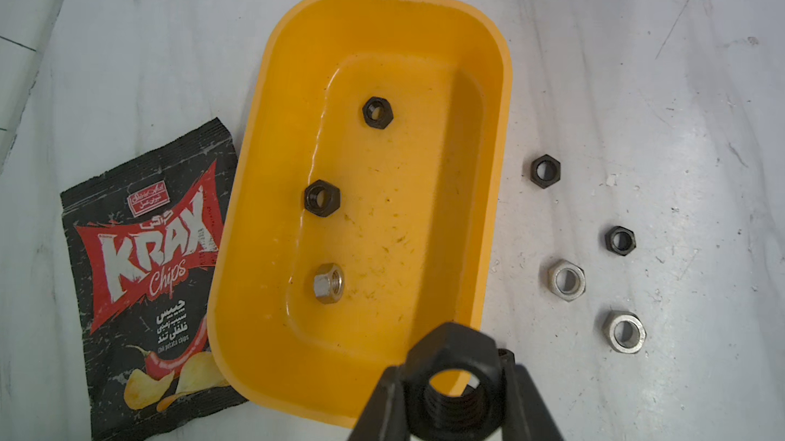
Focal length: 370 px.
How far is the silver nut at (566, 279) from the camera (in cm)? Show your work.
Physical size ≈ 2.7 cm
Opposite edges: (548, 270), (584, 289)
Size in pixels = √((584 - 548)² + (289 - 270)²) = 41 px
Distance = focal length · physical size / size in pixels = 370 · 2.7 / 41 = 24.4 cm
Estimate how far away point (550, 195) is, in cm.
26.8
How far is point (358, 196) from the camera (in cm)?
27.6
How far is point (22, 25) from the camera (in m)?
0.325
